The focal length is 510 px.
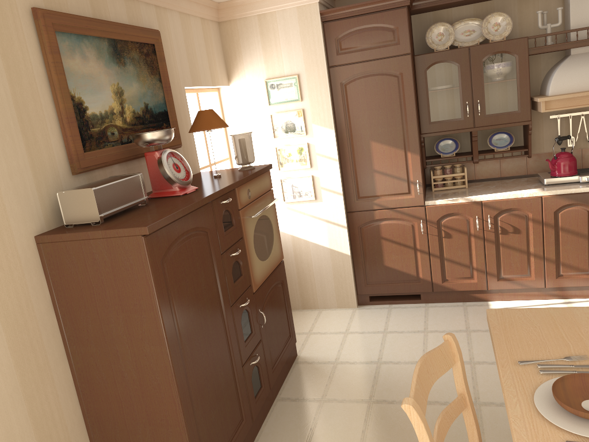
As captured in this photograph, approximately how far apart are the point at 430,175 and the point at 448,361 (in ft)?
8.78

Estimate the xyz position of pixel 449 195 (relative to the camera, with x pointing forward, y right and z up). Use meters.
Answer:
(3.95, 1.20, 0.20)

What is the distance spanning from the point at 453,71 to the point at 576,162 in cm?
111

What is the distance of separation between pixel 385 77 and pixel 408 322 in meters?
1.81

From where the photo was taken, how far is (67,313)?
80.5 inches

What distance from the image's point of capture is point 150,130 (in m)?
2.81

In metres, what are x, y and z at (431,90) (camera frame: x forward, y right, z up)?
(3.94, 1.06, 1.01)

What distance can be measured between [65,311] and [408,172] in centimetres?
263

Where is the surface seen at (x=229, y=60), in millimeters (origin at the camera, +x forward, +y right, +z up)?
(3938, -504, 1241)

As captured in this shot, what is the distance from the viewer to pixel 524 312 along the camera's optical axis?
200 centimetres

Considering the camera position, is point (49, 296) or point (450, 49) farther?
point (450, 49)

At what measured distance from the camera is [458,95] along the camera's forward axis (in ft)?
12.8

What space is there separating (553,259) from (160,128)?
9.51ft

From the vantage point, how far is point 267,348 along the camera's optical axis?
2974 millimetres

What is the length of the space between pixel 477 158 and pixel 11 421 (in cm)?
352

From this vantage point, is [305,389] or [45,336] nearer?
[45,336]

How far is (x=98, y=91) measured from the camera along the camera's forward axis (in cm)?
241

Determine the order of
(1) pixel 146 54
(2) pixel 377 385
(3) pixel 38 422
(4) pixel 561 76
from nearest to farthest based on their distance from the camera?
(3) pixel 38 422 < (1) pixel 146 54 < (2) pixel 377 385 < (4) pixel 561 76

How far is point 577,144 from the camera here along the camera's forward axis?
4.03 meters

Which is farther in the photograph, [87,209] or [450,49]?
[450,49]

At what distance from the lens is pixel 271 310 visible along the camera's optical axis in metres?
3.10

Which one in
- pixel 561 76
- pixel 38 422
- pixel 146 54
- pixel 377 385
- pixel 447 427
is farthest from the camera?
pixel 561 76

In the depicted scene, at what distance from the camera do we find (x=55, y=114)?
2153mm
